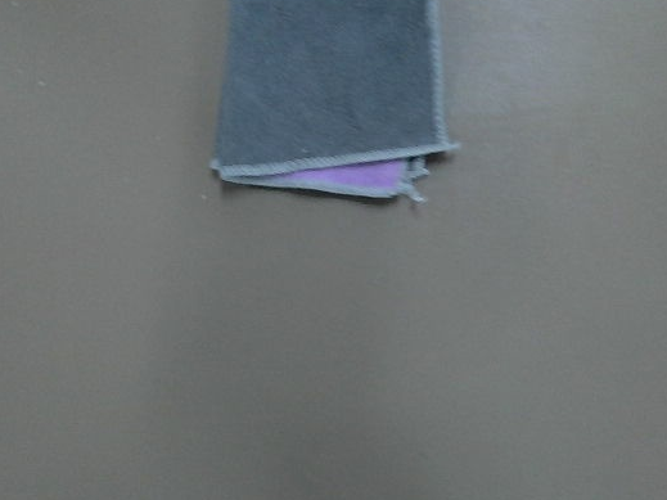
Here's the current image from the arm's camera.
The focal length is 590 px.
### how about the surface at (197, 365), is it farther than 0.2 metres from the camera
yes

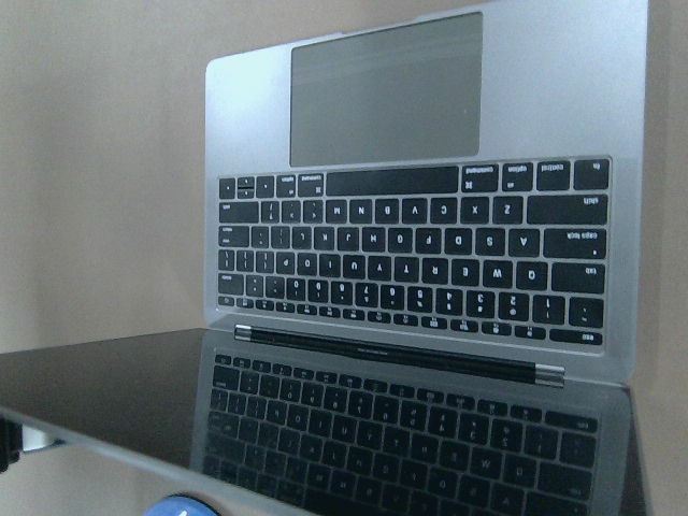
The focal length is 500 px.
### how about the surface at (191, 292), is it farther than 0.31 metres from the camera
yes

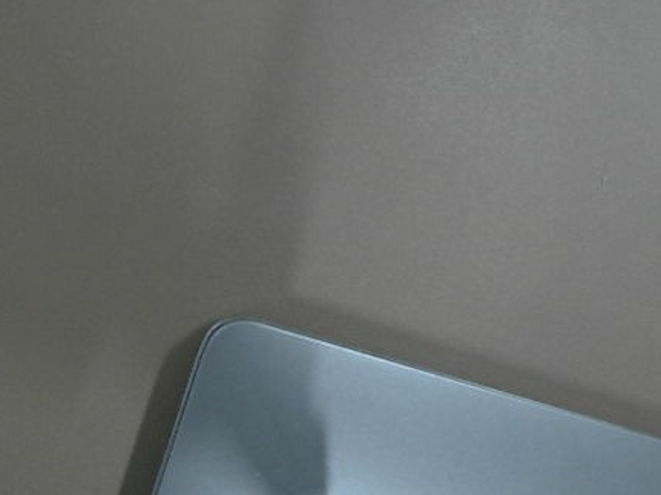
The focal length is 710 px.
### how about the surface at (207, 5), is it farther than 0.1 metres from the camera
yes

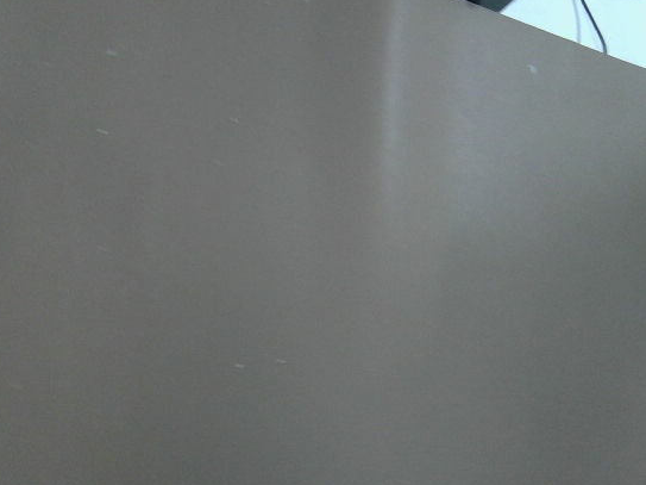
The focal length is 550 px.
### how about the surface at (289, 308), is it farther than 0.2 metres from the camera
yes

